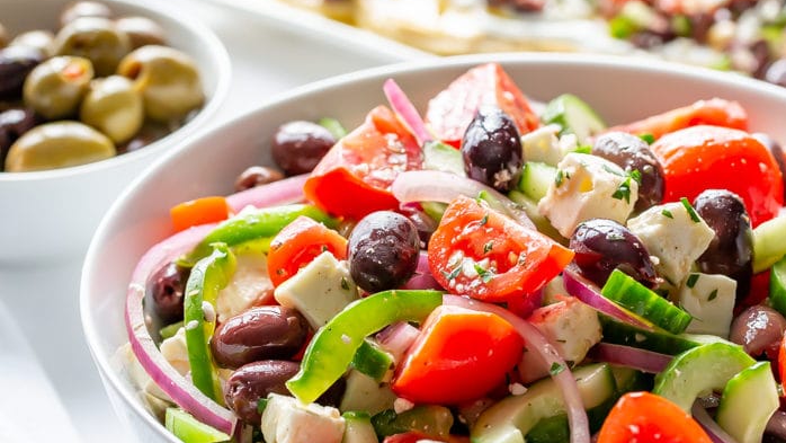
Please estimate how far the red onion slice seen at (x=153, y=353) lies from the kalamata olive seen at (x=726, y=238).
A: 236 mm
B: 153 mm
B
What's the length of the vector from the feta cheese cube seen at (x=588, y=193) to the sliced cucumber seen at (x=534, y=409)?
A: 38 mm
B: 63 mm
B
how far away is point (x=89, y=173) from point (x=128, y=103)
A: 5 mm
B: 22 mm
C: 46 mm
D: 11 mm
C
